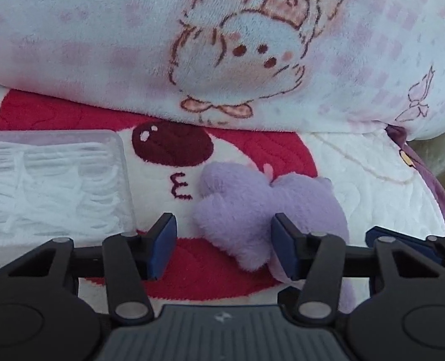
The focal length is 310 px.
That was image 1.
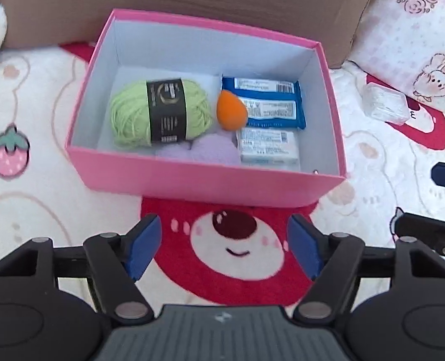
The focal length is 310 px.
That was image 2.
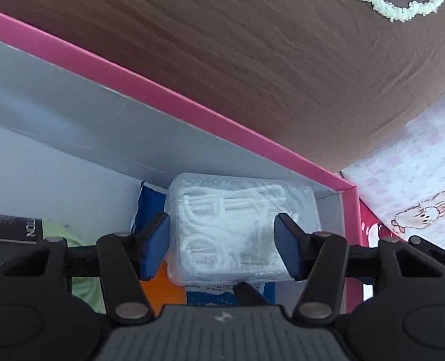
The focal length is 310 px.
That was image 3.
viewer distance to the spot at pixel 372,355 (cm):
4.9
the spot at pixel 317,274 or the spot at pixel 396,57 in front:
spot at pixel 317,274
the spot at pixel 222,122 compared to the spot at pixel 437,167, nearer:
spot at pixel 222,122
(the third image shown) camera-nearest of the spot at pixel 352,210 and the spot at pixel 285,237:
spot at pixel 285,237
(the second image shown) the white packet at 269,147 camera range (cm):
40.9
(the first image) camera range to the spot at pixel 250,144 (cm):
22.1
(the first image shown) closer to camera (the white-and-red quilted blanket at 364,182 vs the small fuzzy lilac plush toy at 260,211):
small fuzzy lilac plush toy
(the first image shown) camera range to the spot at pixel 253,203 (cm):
16.4
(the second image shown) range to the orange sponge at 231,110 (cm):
38.8
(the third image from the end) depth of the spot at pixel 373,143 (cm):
29.7
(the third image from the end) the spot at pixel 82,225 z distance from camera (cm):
13.0
